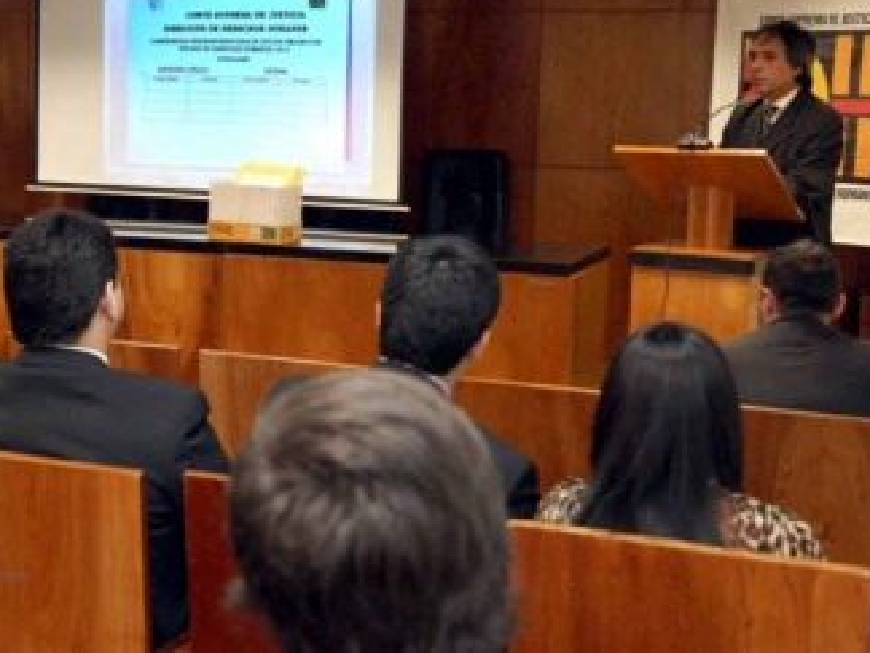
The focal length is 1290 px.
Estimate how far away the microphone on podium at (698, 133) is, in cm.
428.1
